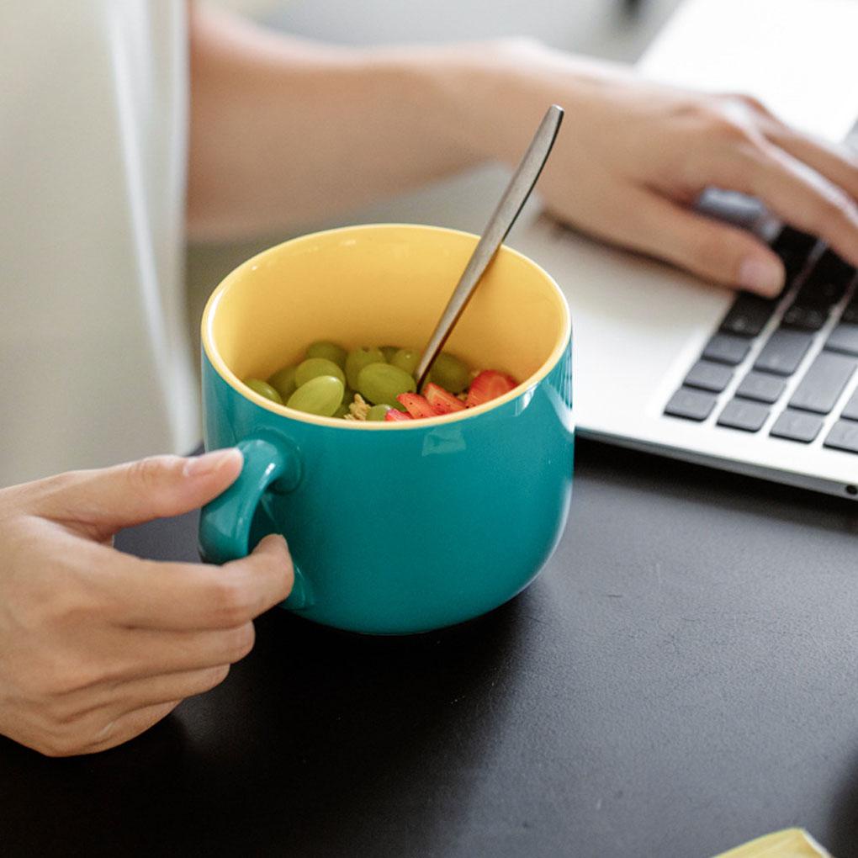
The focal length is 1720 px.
> Guess how far the sliced strawberry at (489, 387) is from the lens. I need it in m.
0.513m
> Can I get the width of the teal ceramic mug, in m?
0.109m
> How wide must the gripper open to fit around the keyboard key at (748, 315), in m?
0.016m
